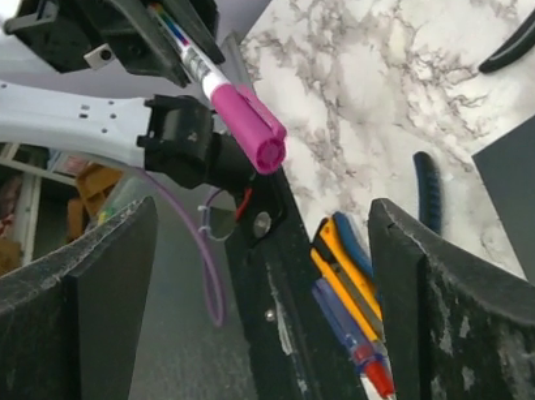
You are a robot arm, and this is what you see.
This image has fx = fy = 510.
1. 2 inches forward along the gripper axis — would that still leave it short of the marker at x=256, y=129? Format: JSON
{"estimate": false}
